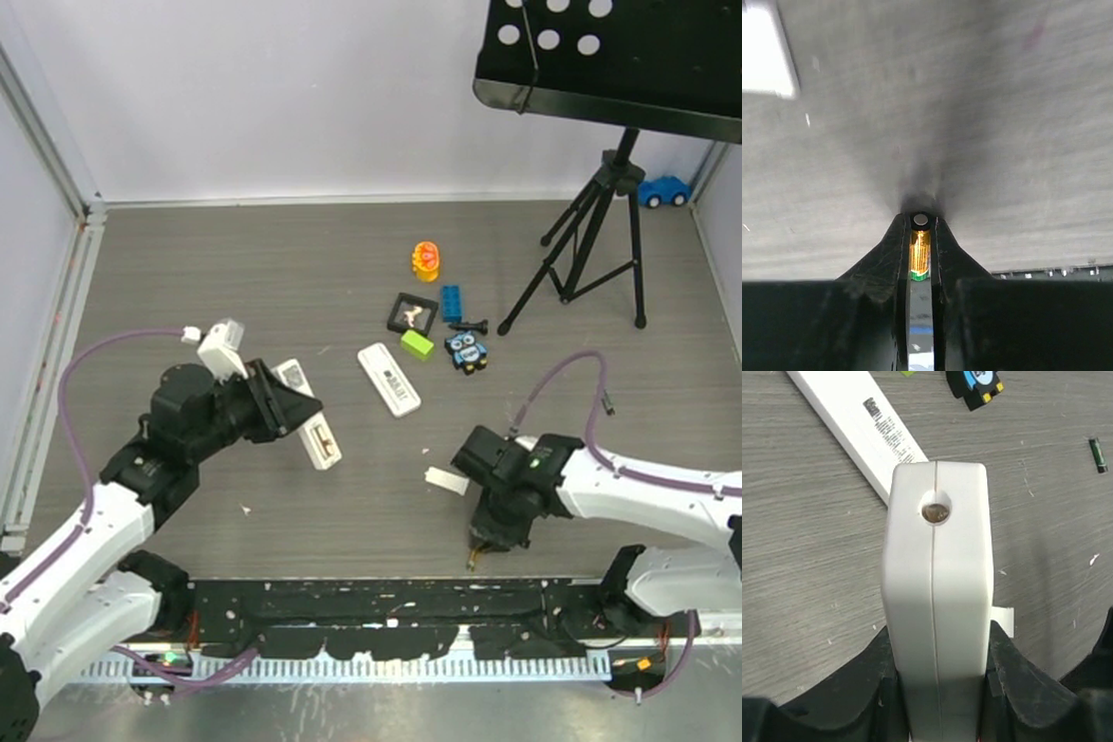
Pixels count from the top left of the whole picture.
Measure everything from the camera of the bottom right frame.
In camera coordinates, the smooth white rectangular remote seen at (937,570) has a depth of 8 centimeters.
In terms of distance to the camera, between the surface at (947,636) and the surface at (931,418) the larger belongs to the surface at (931,418).
Measured point to point, the surface at (1036,429) and the smooth white rectangular remote seen at (937,570) are 43 centimeters apart.
Between the surface at (903,561) and the surface at (1073,436), the nearer to the camera turns out to be the surface at (903,561).
As far as I can tell, the surface at (998,389) is 40 centimeters from the camera.
The surface at (1036,429) appears at a camera distance of 47 centimeters.
